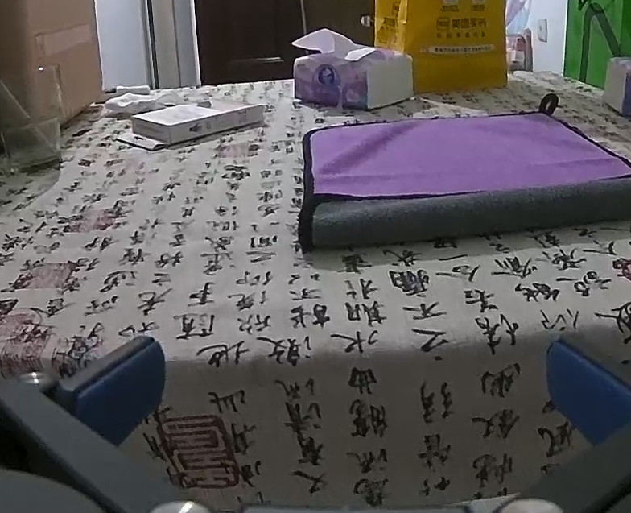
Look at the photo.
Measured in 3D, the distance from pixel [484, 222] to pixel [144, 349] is 293 millimetres.
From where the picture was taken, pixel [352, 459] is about 302 millimetres away.
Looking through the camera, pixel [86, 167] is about 581 millimetres away.
